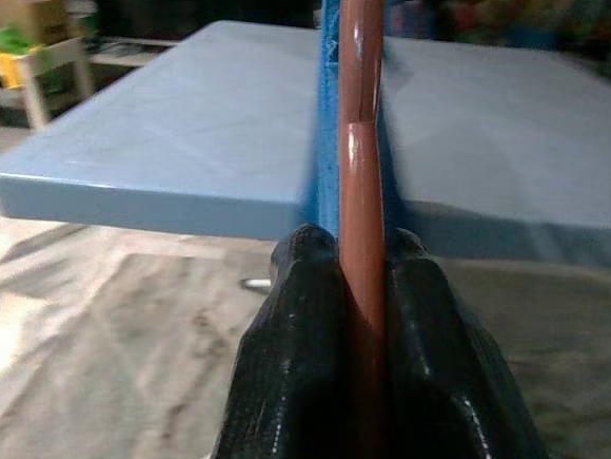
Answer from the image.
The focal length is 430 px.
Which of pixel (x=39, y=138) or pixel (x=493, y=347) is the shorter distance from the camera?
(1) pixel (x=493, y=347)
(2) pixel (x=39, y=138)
1

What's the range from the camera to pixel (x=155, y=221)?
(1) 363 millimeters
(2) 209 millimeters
1

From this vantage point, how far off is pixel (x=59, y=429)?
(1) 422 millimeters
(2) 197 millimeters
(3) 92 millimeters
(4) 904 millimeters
4

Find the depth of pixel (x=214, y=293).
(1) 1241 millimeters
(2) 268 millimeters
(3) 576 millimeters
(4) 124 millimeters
1

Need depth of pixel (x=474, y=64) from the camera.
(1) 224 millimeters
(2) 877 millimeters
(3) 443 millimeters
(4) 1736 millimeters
2

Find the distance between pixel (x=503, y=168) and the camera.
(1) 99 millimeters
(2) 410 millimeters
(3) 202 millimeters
2

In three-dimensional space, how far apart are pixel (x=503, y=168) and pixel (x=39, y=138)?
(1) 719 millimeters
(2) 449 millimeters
2

